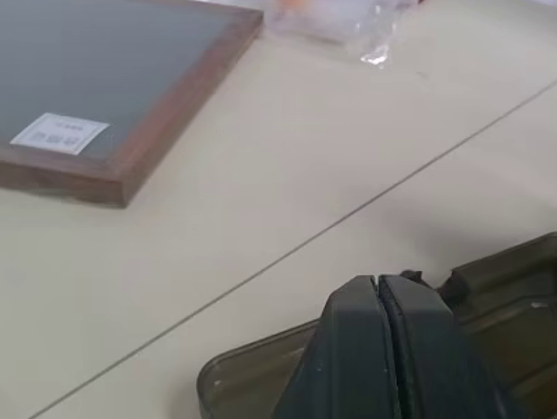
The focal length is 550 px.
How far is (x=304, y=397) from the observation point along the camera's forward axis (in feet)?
0.22

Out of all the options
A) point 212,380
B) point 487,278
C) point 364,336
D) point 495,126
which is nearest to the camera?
point 364,336

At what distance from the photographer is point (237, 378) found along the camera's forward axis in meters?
0.19

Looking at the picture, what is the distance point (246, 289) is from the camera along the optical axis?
0.789 feet

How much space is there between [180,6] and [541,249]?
377mm

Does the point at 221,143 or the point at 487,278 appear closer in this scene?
the point at 487,278

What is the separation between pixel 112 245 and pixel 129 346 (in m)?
0.06

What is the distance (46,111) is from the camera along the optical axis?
0.33 meters

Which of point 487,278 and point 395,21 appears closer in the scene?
point 487,278

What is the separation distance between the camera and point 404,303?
7.6cm

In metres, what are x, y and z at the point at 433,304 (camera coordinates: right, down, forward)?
(0.022, 0.014, 0.076)

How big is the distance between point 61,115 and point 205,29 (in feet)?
0.56

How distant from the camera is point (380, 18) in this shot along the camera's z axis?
20.49 inches

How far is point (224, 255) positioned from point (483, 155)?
0.19 m

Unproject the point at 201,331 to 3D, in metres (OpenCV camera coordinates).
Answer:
(-0.031, 0.049, 0.220)

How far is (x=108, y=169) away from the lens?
285 millimetres

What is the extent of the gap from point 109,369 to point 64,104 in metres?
0.19

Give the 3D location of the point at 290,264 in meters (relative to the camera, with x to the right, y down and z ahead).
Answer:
(0.006, 0.026, 0.255)

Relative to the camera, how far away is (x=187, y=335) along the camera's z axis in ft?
0.72

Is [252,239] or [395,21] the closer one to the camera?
[252,239]

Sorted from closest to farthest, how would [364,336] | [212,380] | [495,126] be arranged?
[364,336], [212,380], [495,126]

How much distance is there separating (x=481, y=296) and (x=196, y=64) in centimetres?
26.3

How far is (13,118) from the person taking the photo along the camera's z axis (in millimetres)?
322
